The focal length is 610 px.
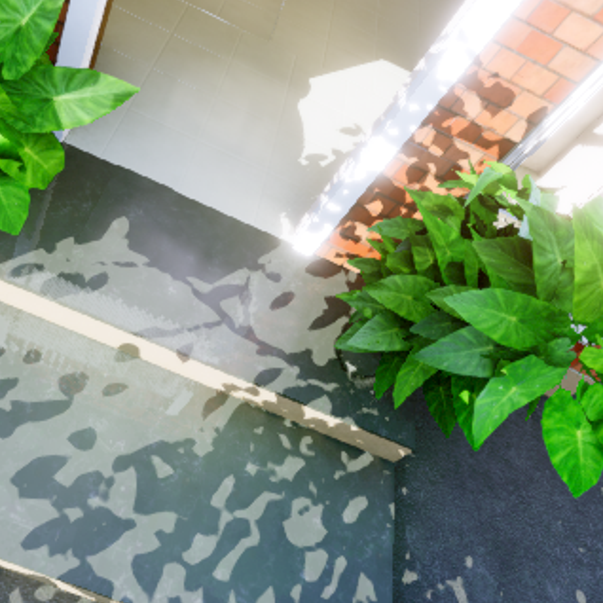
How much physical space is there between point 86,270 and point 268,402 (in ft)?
3.75

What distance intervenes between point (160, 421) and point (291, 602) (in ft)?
3.07

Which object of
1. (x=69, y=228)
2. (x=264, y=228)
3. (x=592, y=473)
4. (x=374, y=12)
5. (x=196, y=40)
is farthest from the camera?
(x=374, y=12)

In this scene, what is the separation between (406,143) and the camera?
3045mm

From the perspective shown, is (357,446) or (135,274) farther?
(357,446)

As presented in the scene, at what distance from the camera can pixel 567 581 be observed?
386cm

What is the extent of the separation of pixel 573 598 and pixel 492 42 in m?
3.00

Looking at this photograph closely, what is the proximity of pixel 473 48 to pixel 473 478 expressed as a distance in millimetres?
2486

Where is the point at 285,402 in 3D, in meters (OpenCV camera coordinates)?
(-0.10, 0.48, 3.21)

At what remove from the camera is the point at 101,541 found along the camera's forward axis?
102 inches

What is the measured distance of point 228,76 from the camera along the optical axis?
433 cm

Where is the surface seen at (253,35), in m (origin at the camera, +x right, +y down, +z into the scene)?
(-0.41, -2.25, 4.80)

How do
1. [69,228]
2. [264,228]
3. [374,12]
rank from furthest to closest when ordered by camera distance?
[374,12] → [264,228] → [69,228]

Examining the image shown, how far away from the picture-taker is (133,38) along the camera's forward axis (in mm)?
4060

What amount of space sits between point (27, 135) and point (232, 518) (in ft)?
6.53

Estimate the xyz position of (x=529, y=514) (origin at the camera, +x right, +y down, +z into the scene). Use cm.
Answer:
(128, 118, 398)

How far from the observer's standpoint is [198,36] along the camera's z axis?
4.43 metres

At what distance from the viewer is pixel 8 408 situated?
8.70 feet

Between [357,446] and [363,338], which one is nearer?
[363,338]

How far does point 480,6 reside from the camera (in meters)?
2.43

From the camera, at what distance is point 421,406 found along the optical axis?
158 inches

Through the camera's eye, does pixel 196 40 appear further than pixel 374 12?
No

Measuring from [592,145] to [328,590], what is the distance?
400 centimetres
